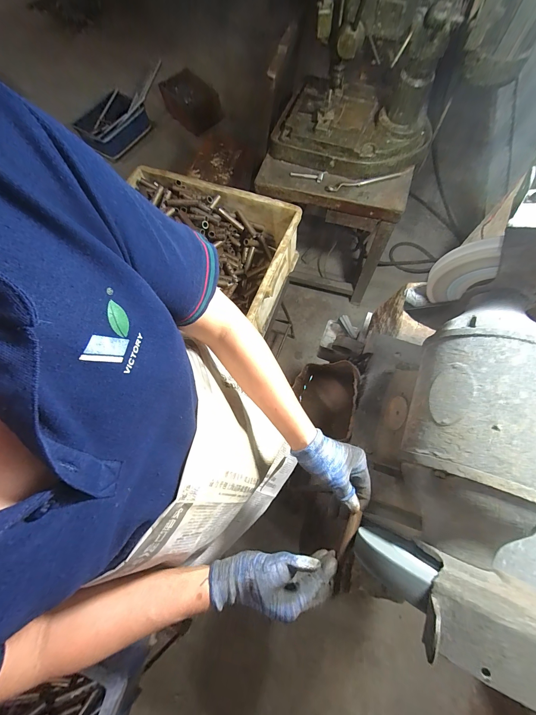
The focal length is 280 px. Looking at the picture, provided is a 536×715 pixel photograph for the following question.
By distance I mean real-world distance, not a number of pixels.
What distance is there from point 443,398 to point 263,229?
0.620 m

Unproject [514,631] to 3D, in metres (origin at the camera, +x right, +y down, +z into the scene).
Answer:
(0.181, 0.201, 0.207)

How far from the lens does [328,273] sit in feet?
5.225

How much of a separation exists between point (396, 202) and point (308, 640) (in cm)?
157.0

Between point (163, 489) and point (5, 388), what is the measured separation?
18.3cm

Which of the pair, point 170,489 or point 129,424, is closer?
point 129,424

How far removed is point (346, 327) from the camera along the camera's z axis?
69.2 centimetres

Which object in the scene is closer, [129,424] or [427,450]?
[129,424]

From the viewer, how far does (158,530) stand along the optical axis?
273 millimetres

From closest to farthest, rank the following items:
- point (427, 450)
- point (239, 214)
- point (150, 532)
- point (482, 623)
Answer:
point (482, 623) → point (150, 532) → point (427, 450) → point (239, 214)

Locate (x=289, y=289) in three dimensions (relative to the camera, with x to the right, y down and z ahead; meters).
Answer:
(0.122, -0.393, 1.600)

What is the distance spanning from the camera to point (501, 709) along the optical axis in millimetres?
929

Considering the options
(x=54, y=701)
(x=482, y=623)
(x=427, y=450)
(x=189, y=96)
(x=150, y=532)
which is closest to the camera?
(x=482, y=623)

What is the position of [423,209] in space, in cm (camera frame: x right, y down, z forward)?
(95.6, -91.6, 171.3)

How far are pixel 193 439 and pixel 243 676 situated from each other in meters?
1.294

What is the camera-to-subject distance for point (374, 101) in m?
0.966

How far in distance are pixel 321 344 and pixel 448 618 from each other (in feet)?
1.859

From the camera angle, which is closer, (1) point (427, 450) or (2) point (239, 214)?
(1) point (427, 450)

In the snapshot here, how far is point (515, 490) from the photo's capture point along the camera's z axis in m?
0.281

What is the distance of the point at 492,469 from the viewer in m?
0.292

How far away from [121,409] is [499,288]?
493 mm

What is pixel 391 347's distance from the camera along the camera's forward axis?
62.7 centimetres

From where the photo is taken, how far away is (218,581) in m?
0.333
